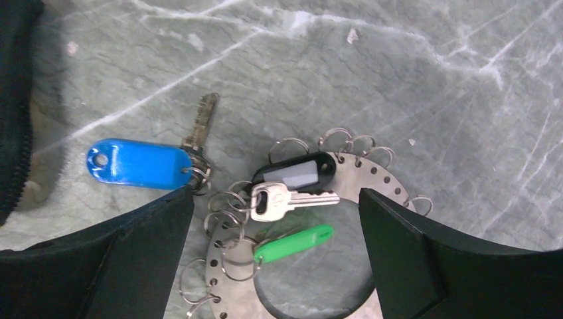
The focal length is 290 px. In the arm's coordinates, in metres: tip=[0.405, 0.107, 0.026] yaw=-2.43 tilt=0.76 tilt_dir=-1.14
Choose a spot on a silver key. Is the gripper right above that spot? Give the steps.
Silver key: at (286, 199)
Spot straight below the gripper: (273, 191)
Error right in the image ≈ 0.008 m
Error up in the image ≈ -0.006 m
Image right, in the arm's axes = (cos(yaw), sin(yaw)) = (cos(-2.43), sin(-2.43)) = (-0.757, -0.653)
Image up, in the arm's axes = (-sin(yaw), cos(yaw)) = (0.653, -0.757)
Move = error right × image right + error up × image up = 0.008 × (-0.757, -0.653) + (-0.006) × (0.653, -0.757) = (-0.010, -0.001) m
Goal = tip + move = (0.405, 0.107) + (-0.010, -0.001) = (0.395, 0.106) m
Length of the move = √((-0.010)² + (-0.001)²) = 0.010 m
Lined up (within 0.02 m)? 0.010 < 0.02, so yes
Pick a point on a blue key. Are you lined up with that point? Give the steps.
Blue key: at (131, 163)
Spot straight below the gripper: (273, 191)
Error right in the image ≈ -0.069 m
Error up in the image ≈ 0.017 m
Image right, in the arm's axes = (cos(yaw), sin(yaw)) = (cos(-2.43), sin(-2.43)) = (-0.757, -0.653)
Image up, in the arm's axes = (-sin(yaw), cos(yaw)) = (0.653, -0.757)
Move = error right × image right + error up × image up = -0.069 × (-0.757, -0.653) + 0.017 × (0.653, -0.757) = (0.063, 0.032) m
Goal = tip + move = (0.405, 0.107) + (0.063, 0.032) = (0.468, 0.139) m
Length of the move = √(0.063² + 0.032²) = 0.071 m
Lined up (within 0.02 m)? 0.071 ≥ 0.02, so no
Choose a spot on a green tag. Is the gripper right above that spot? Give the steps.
Green tag: at (280, 248)
Spot straight below the gripper: (273, 191)
Error right in the image ≈ 0.004 m
Error up in the image ≈ -0.034 m
Image right, in the arm's axes = (cos(yaw), sin(yaw)) = (cos(-2.43), sin(-2.43)) = (-0.757, -0.653)
Image up, in the arm's axes = (-sin(yaw), cos(yaw)) = (0.653, -0.757)
Move = error right × image right + error up × image up = 0.004 × (-0.757, -0.653) + (-0.034) × (0.653, -0.757) = (-0.025, 0.023) m
Goal = tip + move = (0.405, 0.107) + (-0.025, 0.023) = (0.380, 0.130) m
Length of the move = √((-0.025)² + 0.023²) = 0.034 m
Lined up (within 0.02 m)? 0.034 ≥ 0.02, so no
